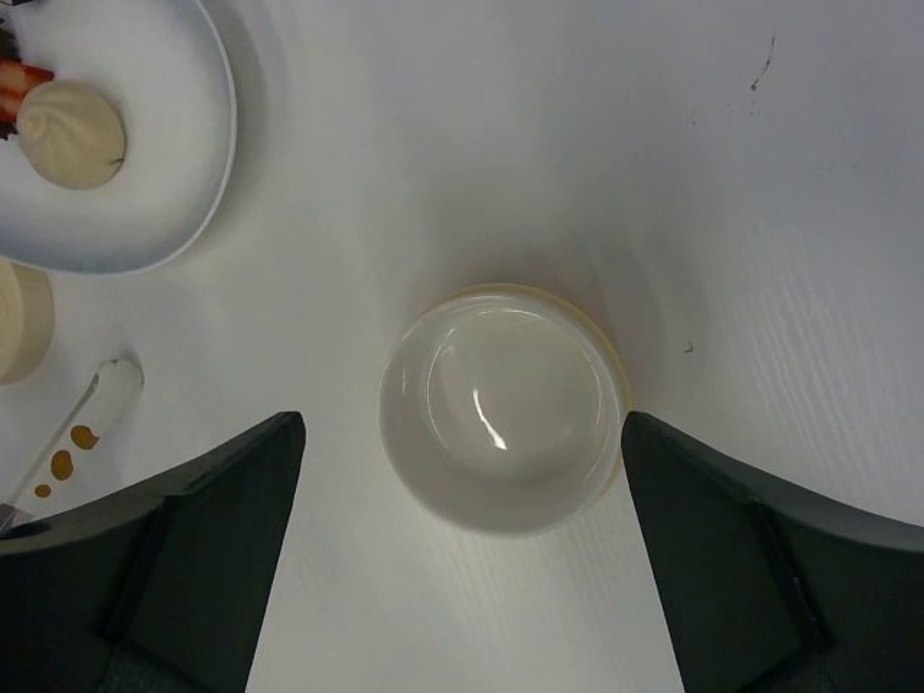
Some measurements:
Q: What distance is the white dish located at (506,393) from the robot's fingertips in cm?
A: 14.5 cm.
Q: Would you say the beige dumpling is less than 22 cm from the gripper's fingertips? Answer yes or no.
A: no
